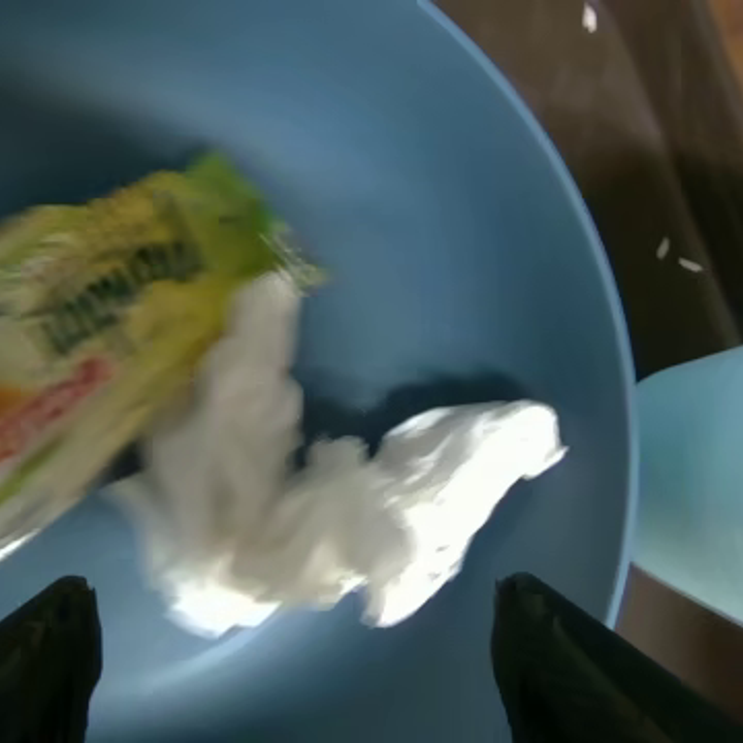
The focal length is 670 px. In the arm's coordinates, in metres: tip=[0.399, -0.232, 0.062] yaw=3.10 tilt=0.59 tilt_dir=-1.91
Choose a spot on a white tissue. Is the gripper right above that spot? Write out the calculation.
White tissue: pixel (269, 537)
Going straight down, the gripper lands at: (248, 564)
Gap right in the image: about 0.004 m
Gap up in the image: about 0.005 m
Image right, in the arm's axes = (cos(yaw), sin(yaw)) = (cos(3.10), sin(3.10)) = (-0.999, 0.042)
Image up, in the arm's axes = (-sin(yaw), cos(yaw)) = (-0.042, -0.999)
Move = gap right * image right + gap up * image up = 0.004 * (-0.999, 0.042) + 0.005 * (-0.042, -0.999) = (-0.004, -0.005) m
Target = tip + move = (0.399, -0.232) + (-0.004, -0.005) = (0.395, -0.237) m
Length of the move = sqrt((-0.004)^2 + (-0.005)^2) = 0.006 m
Lined up (within 0.02 m)? 0.006 < 0.02, so yes
